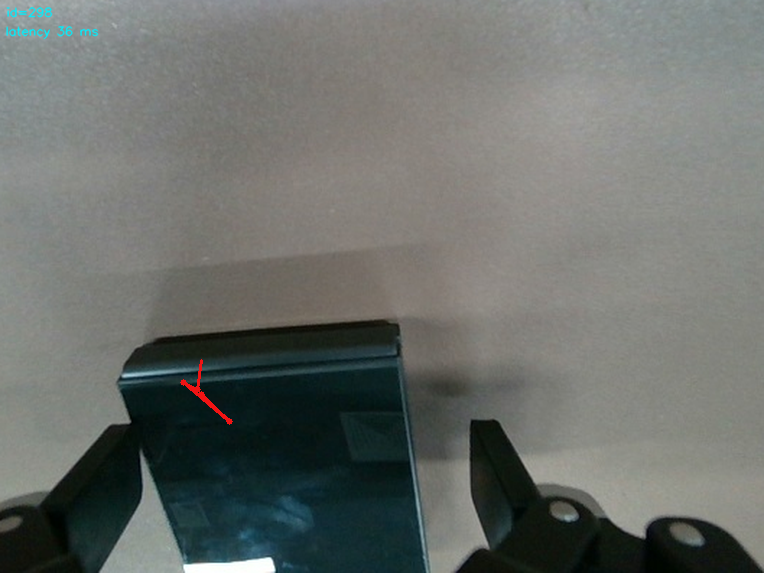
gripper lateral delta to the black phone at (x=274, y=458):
Left 0.006 m.
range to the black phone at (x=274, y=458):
0.140 m.
